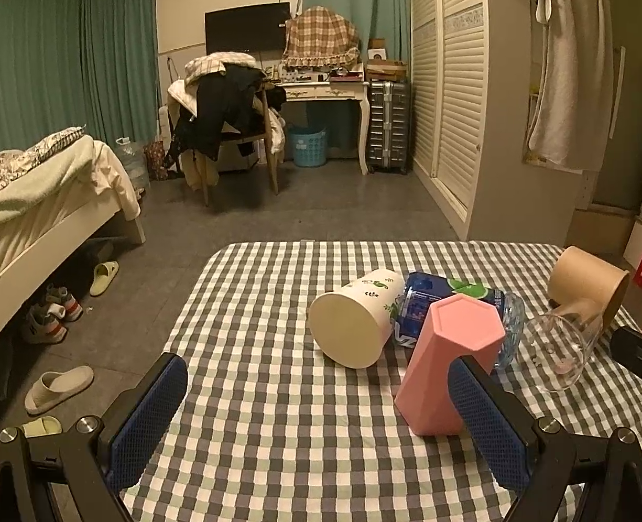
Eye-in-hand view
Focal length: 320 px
distance from camera to point x=341, y=148: 2.60 meters
point x=278, y=79 z distance from camera: 2.16 meters
point x=242, y=6 camera range: 2.04 meters
depth reading for point x=401, y=150: 2.26 meters
viewer distance to point x=107, y=188: 1.20 meters
point x=554, y=368 camera distance: 0.24 meters
point x=68, y=99 depth value: 2.22 meters
